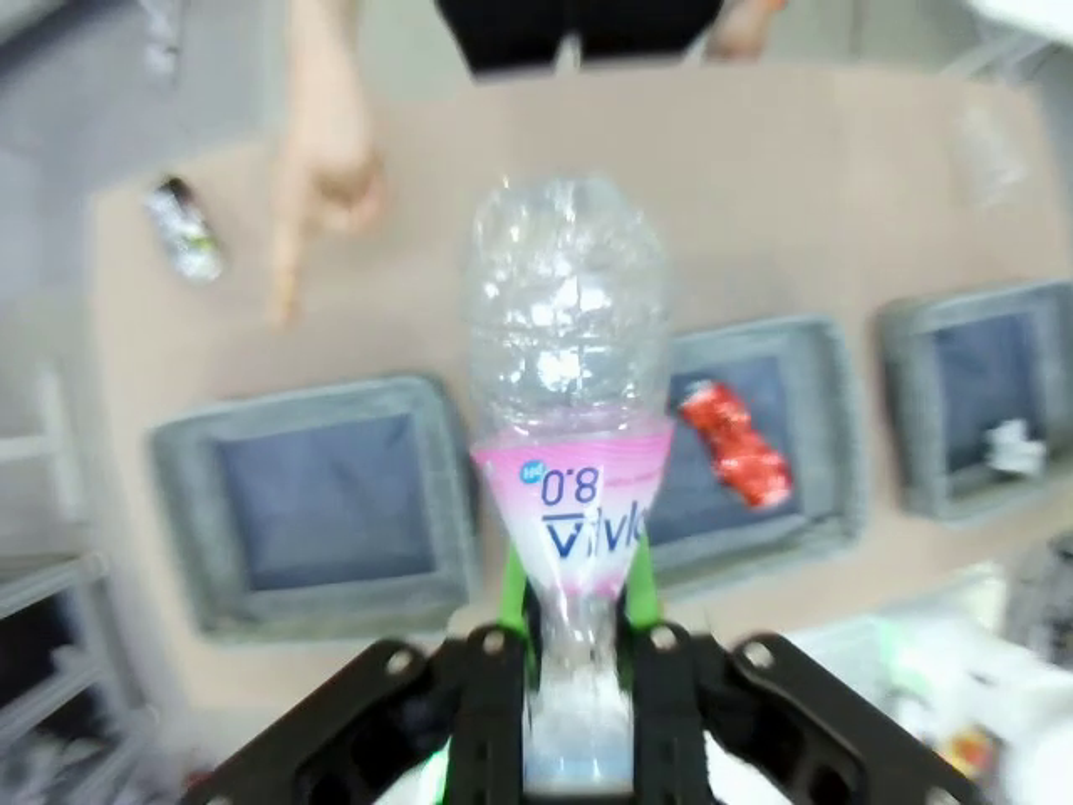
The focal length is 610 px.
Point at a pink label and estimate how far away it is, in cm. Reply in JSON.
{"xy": [575, 498], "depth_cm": 11.4}
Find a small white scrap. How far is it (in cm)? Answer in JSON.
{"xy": [1015, 453], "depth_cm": 54.2}
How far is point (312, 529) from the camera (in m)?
0.55
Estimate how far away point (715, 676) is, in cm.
9.9
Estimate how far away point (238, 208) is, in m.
0.54
